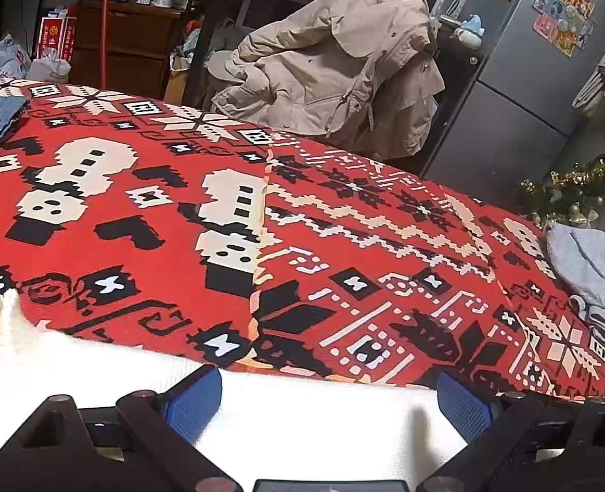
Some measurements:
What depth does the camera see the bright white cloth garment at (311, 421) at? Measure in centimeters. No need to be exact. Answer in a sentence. That's 15 centimetres.
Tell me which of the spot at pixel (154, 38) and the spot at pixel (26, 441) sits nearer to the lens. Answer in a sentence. Pretty sure it's the spot at pixel (26, 441).
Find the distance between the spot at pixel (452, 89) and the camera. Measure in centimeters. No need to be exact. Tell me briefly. 131 centimetres from the camera.
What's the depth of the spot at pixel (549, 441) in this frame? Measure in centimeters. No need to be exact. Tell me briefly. About 8 centimetres.
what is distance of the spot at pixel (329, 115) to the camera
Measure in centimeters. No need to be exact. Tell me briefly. About 81 centimetres from the camera.
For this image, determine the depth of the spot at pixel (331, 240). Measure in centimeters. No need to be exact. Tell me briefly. Roughly 29 centimetres from the viewpoint.
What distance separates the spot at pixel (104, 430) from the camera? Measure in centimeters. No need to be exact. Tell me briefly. Estimated at 8 centimetres.
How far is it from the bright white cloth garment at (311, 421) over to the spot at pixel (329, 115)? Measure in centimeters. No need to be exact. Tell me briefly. Best guess: 75 centimetres.
